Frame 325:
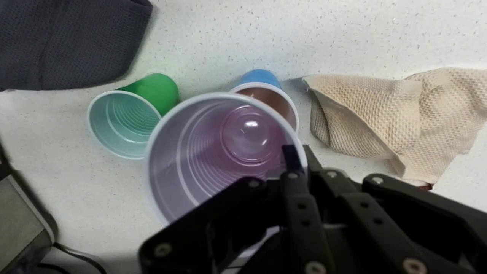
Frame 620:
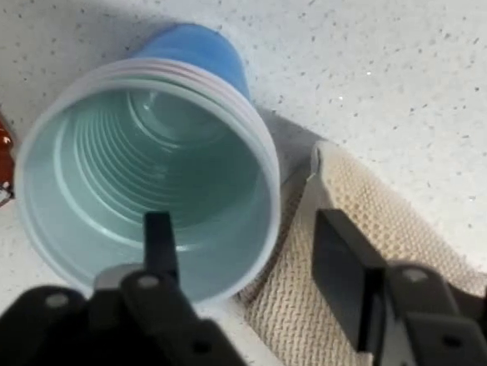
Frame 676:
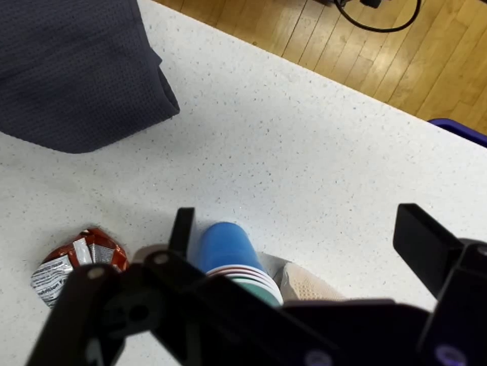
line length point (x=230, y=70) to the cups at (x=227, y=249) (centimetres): 18.0
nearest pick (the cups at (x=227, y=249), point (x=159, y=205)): cups at (x=227, y=249)
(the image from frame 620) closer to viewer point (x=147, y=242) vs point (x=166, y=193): point (x=147, y=242)
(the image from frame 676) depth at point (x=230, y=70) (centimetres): 37.8
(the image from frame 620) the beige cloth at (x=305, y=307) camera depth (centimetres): 34.9
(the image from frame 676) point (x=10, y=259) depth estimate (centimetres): 43.7
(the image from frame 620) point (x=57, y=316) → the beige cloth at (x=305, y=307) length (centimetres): 25.4
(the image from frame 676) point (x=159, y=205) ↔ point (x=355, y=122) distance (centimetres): 23.8
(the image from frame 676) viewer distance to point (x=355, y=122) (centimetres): 41.1
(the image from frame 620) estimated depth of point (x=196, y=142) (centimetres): 30.9
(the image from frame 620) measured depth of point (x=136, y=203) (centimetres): 26.3
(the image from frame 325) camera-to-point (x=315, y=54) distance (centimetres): 38.2
